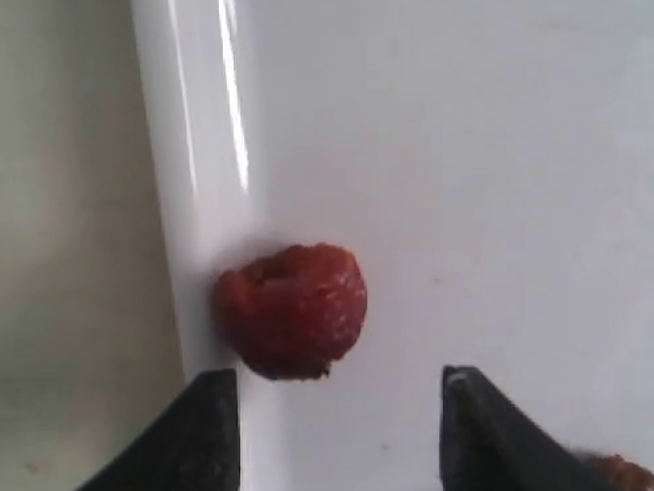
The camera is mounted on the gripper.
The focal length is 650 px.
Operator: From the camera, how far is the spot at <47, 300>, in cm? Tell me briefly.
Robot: From where the picture was taken, the spot at <47, 300> is about 13.8 cm away.
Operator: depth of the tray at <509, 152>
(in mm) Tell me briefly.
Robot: In this image, the depth of the tray at <509, 152> is roughly 138 mm.
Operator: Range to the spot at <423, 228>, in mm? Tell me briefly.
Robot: The camera is separated from the spot at <423, 228> by 142 mm.
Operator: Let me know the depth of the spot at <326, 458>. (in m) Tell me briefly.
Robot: In camera coordinates, the spot at <326, 458> has a depth of 0.157 m.
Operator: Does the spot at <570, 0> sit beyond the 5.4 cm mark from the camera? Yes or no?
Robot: yes
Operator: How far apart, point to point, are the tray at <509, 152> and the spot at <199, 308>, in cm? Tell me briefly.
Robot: The 3D distance between the tray at <509, 152> and the spot at <199, 308> comes to 7.3 cm.
